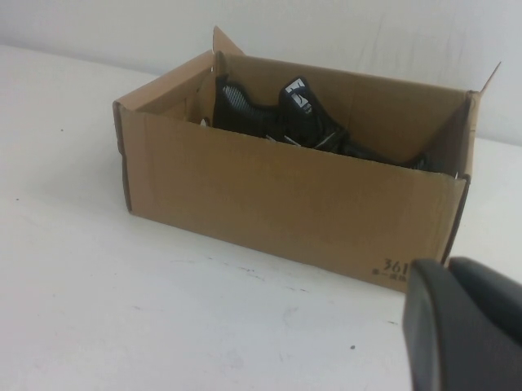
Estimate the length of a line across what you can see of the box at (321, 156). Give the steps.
Physical size ≈ 32.0 cm
Opposite edges: (113, 112), (468, 187)
Apparent size = √((468 − 113)² + (187 − 112)²) = 363 px
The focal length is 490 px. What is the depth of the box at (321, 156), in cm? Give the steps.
Depth = focal length × physical size / apparent size = 490 × 32.0 / 363 = 43.2 cm
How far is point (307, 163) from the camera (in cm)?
41.5
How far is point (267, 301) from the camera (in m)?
0.427
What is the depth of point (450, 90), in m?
0.543
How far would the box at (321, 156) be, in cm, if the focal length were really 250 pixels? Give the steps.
Depth = focal length × physical size / apparent size = 250 × 32.0 / 363 = 22.0 cm
